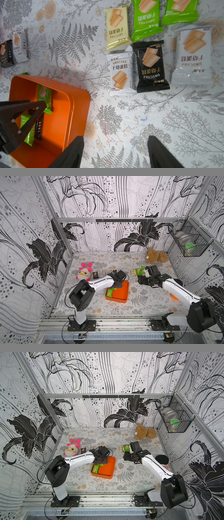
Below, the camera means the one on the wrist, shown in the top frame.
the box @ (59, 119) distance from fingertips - 8.7 inches
